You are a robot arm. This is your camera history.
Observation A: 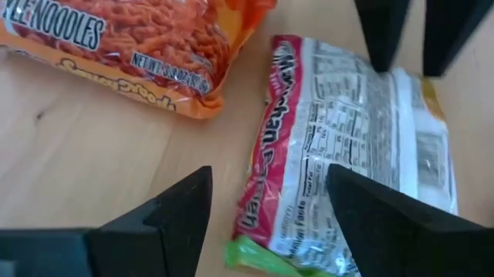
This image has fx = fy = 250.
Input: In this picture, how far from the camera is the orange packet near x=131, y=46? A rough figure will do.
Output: It's about 11 centimeters away.
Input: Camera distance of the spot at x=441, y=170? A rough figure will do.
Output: The depth is 12 centimeters.
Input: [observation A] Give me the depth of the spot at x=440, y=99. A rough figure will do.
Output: Somewhere near 18 centimeters.
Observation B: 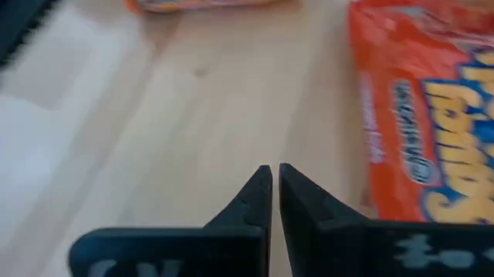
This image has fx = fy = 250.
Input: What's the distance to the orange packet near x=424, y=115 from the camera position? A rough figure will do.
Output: The orange packet near x=424, y=115 sits about 11 centimeters away.
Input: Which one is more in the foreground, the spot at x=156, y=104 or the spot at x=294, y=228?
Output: The spot at x=294, y=228 sits closer.
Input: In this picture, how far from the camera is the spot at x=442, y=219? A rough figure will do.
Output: 10 centimeters.
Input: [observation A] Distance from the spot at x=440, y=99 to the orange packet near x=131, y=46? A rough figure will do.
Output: Somewhere around 20 centimeters.
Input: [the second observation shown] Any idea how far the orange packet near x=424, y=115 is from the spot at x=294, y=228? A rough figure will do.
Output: About 8 centimeters.
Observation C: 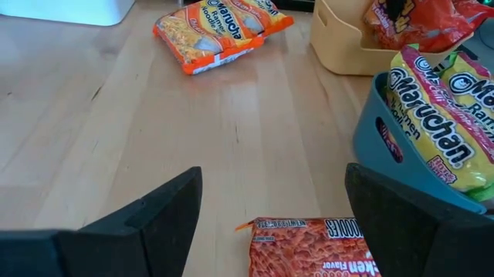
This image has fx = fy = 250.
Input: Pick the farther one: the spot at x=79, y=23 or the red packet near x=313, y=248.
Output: The spot at x=79, y=23, by depth.
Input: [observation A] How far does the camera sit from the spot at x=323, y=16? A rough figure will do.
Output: 18 centimeters or so.
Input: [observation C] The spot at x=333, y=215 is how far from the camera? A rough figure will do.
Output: Looks like 23 centimeters.
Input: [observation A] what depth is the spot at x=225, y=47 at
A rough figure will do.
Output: Close to 13 centimeters.
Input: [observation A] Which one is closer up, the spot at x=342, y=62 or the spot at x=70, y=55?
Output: The spot at x=70, y=55.
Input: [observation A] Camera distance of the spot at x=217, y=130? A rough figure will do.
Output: Approximately 13 centimeters.
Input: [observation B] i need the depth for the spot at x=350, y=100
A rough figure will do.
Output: Looks like 15 centimeters.
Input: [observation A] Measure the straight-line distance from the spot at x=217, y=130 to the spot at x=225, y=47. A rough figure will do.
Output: About 4 centimeters, straight-line.
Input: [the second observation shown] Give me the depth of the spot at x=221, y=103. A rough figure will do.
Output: 15 centimeters from the camera.
